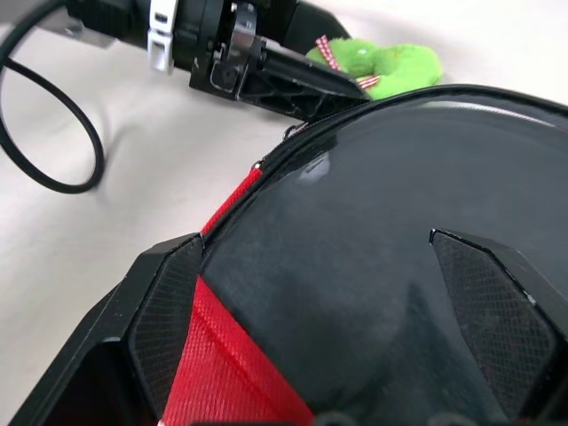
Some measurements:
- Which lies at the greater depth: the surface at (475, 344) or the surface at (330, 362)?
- Looks like the surface at (330, 362).
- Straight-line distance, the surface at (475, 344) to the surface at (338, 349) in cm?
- Around 4.8 cm, point to point.
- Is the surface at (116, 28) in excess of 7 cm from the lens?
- yes
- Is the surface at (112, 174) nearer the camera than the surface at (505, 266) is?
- no
